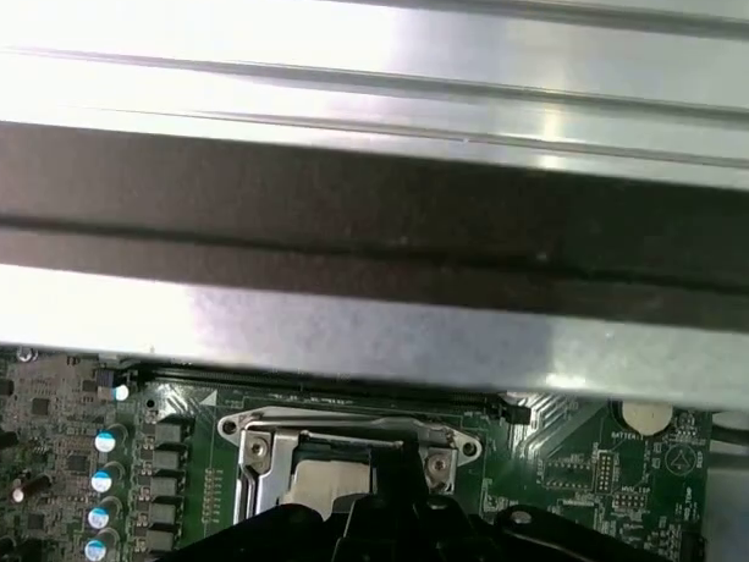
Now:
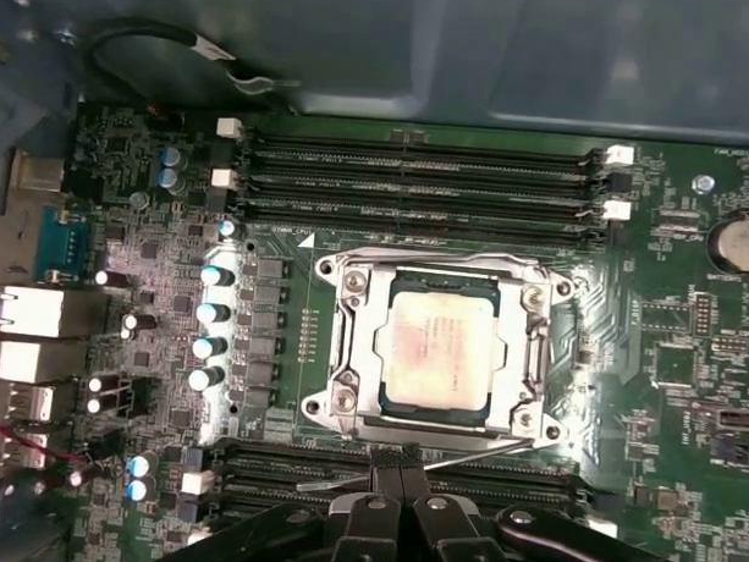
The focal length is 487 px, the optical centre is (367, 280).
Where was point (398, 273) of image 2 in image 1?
[302, 437]
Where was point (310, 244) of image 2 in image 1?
[213, 402]
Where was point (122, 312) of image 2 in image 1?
[13, 472]
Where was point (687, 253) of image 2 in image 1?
[593, 412]
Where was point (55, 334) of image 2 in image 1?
out of view
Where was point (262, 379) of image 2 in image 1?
[162, 547]
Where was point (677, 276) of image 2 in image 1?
[582, 435]
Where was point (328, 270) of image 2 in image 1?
[231, 429]
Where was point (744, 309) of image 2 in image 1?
[645, 466]
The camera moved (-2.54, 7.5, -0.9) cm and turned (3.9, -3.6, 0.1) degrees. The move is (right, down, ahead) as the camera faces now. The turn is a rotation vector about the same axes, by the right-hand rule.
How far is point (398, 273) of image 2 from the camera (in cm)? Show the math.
Same point in image 1: (302, 437)
Lens distortion: small
Without the rotation = (302, 437) rotated by (-3.9, 3.6, -0.1) degrees = (332, 473)
Parallax in y = 473 − 273 = 200 px
Pixels from centre = 473 − 280 = 193 px
Depth = (focal length × move down − pixels from centre × move ahead) / parallax = (487 × 7.5 − 193 × (-0.9)) / 200 = (3652.5 − (-173.7)) / 200 = 3826.2 / 200 = 19.1 cm
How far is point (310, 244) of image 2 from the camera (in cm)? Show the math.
Same point in image 1: (213, 402)
Lens distortion: small
Without the rotation = (213, 402) rotated by (-3.9, 3.6, -0.1) degrees = (244, 436)
Parallax in y = 436 − 244 = 192 px
Pixels from centre = 436 − 280 = 156 px
Depth = (focal length × move down − pixels from centre × move ahead) / parallax = (487 × 7.5 − 156 × (-0.9)) / 192 = (3652.5 − (-140.4)) / 192 = 3792.9 / 192 = 19.8 cm
